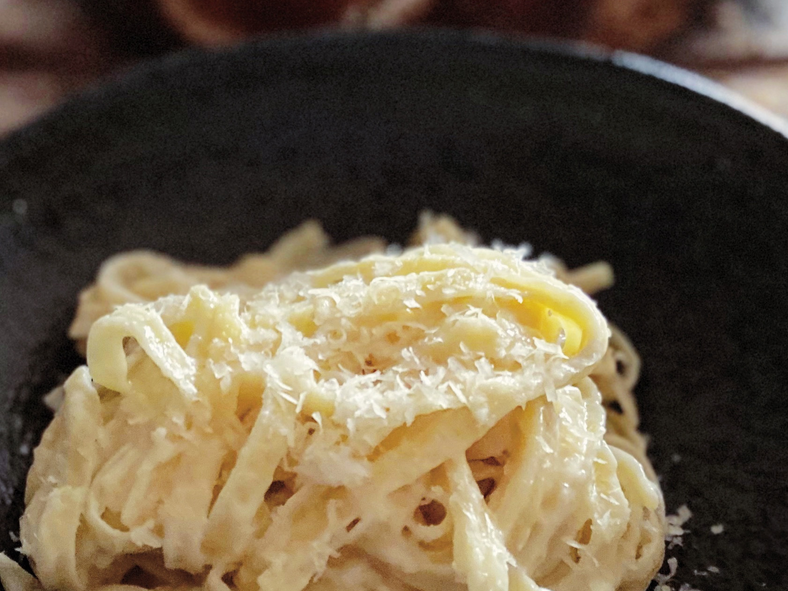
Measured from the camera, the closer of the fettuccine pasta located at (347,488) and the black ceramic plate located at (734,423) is the fettuccine pasta.
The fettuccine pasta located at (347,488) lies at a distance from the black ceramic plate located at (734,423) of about 10 cm.
